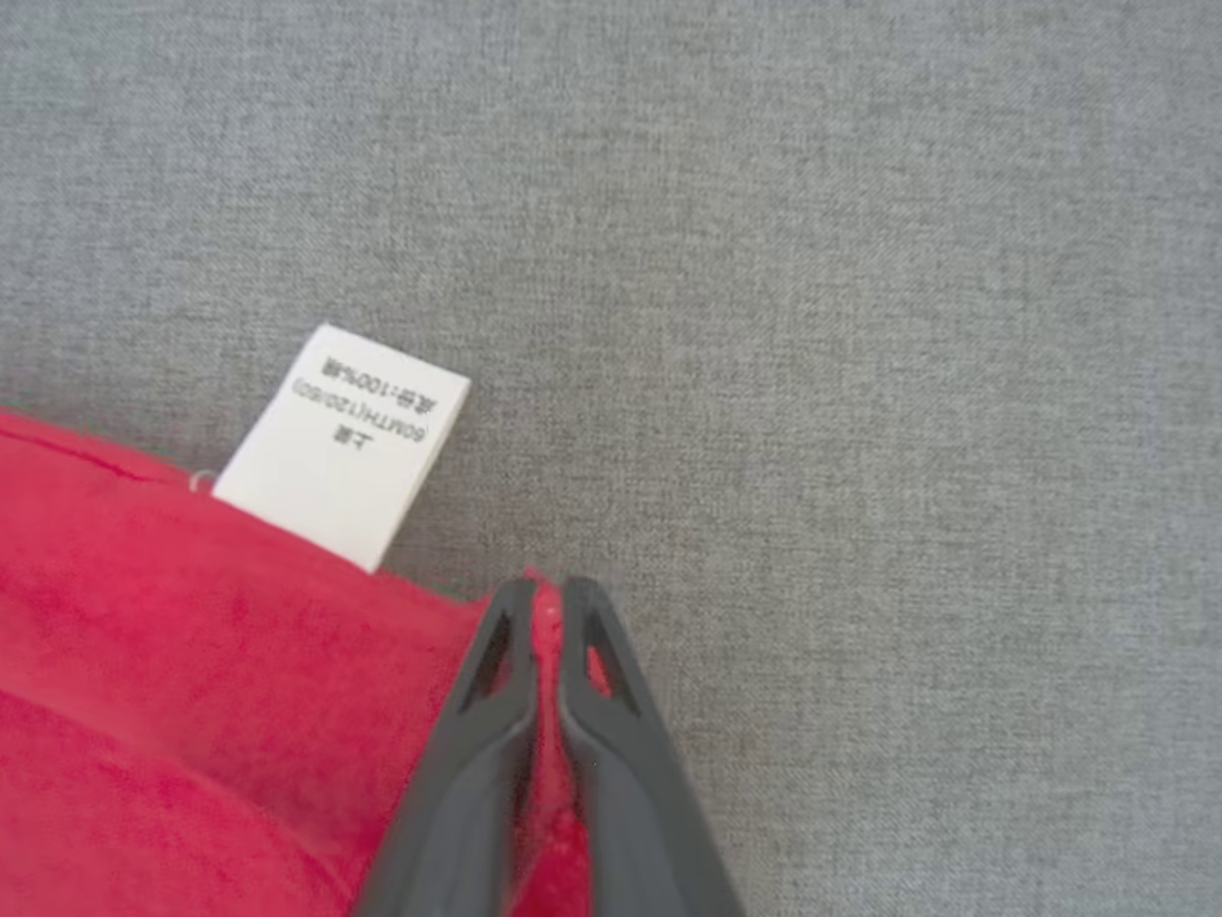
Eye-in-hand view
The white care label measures 1.0 inches across.
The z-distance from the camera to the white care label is 4.4 inches.
